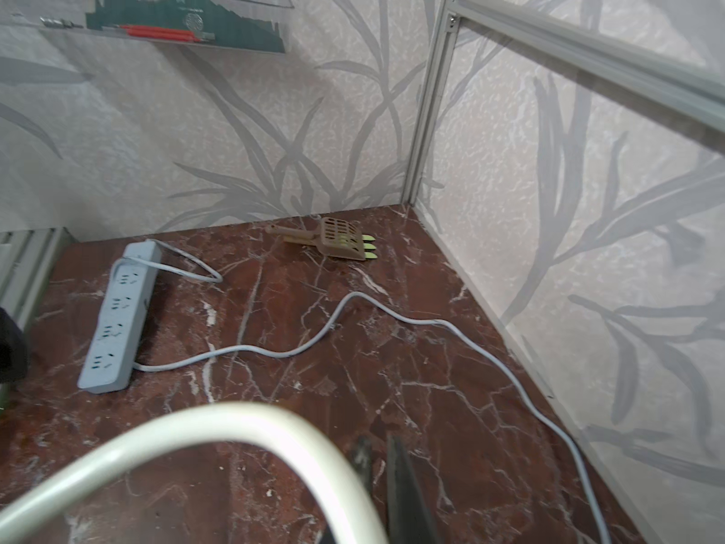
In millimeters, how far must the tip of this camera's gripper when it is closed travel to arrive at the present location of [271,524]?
341

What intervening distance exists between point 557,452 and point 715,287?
0.881ft

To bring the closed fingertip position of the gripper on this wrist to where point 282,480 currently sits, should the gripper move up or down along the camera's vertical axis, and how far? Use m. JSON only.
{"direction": "down", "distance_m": 0.182}

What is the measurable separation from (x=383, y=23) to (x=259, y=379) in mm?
600

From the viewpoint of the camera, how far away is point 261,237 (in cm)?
64.4

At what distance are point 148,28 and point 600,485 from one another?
2.599ft

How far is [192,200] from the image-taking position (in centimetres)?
65.2

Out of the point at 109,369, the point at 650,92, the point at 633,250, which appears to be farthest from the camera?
the point at 109,369

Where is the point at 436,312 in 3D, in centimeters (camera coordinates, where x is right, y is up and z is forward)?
(13.7, -7.1, 56.1)

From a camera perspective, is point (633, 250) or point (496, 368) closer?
point (633, 250)

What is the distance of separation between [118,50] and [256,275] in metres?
0.37

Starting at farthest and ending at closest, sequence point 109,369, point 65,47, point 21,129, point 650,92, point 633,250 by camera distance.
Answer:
1. point 21,129
2. point 65,47
3. point 109,369
4. point 633,250
5. point 650,92

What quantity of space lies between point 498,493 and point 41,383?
60.7 cm

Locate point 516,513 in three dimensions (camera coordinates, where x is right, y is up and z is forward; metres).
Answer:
(0.191, -0.279, 0.366)

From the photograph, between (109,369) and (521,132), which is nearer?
(109,369)

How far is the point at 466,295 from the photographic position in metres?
0.60

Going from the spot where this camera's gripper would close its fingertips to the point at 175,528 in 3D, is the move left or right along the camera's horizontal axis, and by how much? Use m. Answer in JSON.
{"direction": "left", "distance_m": 0.205}

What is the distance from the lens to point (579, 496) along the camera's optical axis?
0.38 metres

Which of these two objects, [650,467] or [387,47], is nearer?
[650,467]

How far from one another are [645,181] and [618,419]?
297 millimetres

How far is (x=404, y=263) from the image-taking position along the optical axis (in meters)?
0.64

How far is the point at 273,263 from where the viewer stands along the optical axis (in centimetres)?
59.9

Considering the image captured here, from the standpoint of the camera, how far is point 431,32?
0.58 meters

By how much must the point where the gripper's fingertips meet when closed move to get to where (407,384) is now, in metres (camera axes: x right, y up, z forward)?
(0.064, -0.110, 0.370)

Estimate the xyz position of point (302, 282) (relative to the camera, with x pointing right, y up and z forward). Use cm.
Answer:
(-11.2, -1.9, 57.4)

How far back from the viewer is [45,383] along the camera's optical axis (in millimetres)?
418

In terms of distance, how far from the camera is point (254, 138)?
2.012 ft
